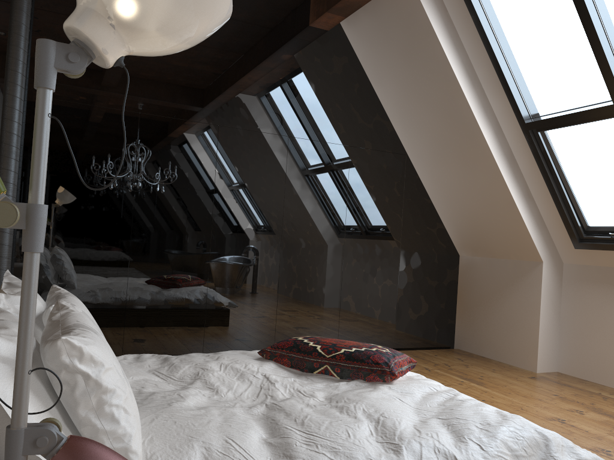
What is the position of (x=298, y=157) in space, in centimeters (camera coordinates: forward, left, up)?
(495, 8, 68)

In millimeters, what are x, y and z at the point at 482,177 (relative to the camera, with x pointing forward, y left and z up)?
(4788, -1585, 472)

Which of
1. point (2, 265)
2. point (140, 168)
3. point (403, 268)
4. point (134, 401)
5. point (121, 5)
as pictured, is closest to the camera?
point (121, 5)

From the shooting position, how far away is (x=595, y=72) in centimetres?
370

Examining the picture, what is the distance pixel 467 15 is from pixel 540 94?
848mm

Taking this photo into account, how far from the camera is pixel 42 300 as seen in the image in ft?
7.54

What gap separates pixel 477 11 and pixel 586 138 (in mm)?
1281

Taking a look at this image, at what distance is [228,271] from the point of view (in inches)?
184

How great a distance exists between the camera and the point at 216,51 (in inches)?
181

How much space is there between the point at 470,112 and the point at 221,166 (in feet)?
7.10

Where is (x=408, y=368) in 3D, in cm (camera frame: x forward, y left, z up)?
(278, -53, -72)

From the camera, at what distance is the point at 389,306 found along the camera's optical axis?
5401 millimetres

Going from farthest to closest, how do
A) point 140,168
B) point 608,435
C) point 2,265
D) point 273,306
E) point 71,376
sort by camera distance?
point 273,306 > point 140,168 > point 2,265 > point 608,435 > point 71,376

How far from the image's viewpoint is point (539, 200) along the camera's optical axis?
15.4 ft

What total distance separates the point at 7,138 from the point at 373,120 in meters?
3.21

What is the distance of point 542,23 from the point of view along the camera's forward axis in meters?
3.79

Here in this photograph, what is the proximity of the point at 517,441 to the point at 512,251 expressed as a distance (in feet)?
11.2

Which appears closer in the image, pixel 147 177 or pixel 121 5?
pixel 121 5

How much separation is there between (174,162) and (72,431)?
332 centimetres

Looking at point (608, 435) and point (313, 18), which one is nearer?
point (608, 435)

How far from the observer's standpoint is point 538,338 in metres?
4.79

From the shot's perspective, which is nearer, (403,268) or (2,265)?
(2,265)

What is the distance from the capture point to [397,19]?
450 cm
